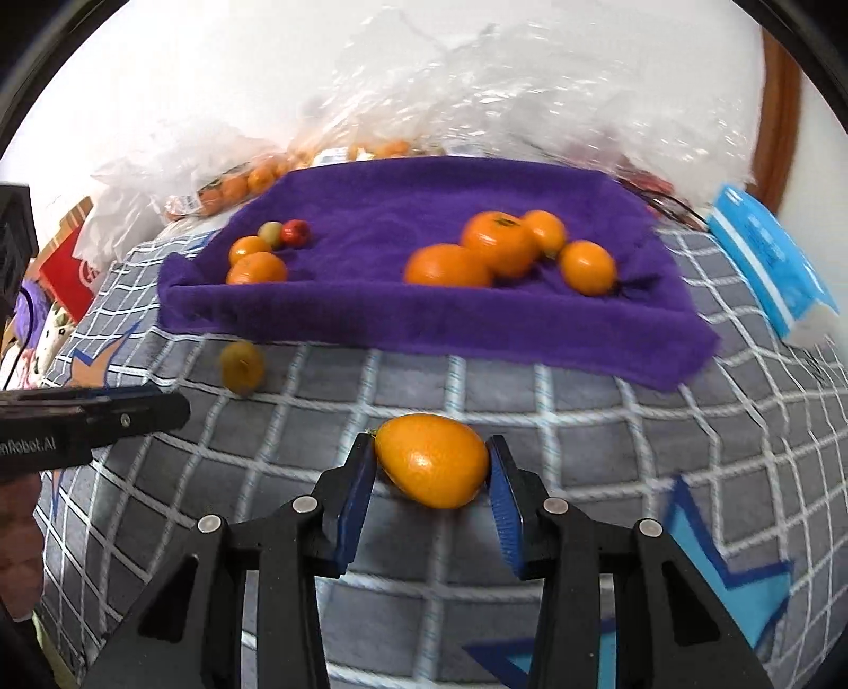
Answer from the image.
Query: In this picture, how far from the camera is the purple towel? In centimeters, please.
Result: Approximately 14.7 cm
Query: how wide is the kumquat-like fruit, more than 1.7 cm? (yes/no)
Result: Yes
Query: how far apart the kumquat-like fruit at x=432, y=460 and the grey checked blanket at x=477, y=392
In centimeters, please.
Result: Approximately 5.8 cm
